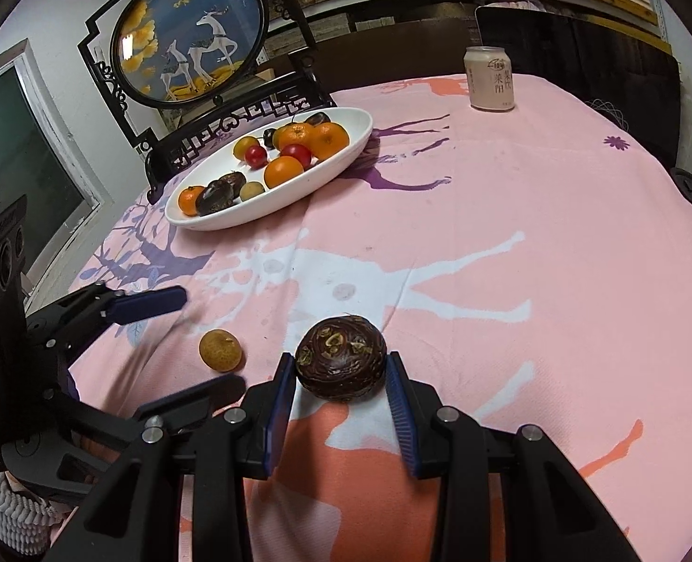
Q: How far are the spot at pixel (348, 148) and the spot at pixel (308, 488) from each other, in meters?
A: That's roughly 0.232 meters.
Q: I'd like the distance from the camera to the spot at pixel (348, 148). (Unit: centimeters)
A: The depth is 22.0 centimeters.
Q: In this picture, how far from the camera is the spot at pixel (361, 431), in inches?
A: It's about 4.4 inches away.
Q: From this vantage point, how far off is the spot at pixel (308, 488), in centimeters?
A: 9.9 centimeters from the camera.
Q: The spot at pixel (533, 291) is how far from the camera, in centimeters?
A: Depth: 12.8 centimeters.
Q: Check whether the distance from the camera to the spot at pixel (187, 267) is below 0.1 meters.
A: No.
